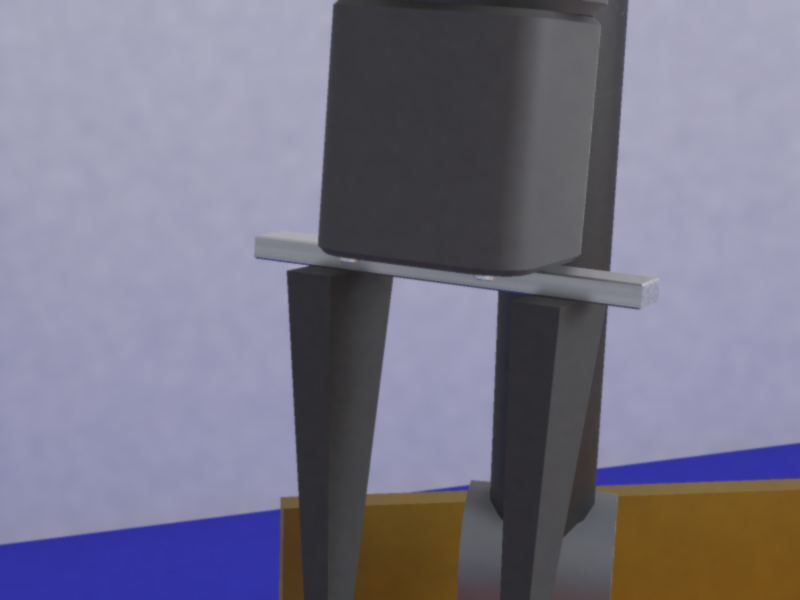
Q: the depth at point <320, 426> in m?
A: 0.41 m
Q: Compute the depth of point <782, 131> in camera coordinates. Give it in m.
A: 3.76 m
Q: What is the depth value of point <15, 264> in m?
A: 3.15 m
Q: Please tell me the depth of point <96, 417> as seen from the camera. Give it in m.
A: 3.30 m
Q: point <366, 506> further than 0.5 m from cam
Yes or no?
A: yes
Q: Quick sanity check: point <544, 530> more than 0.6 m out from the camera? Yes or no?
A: no
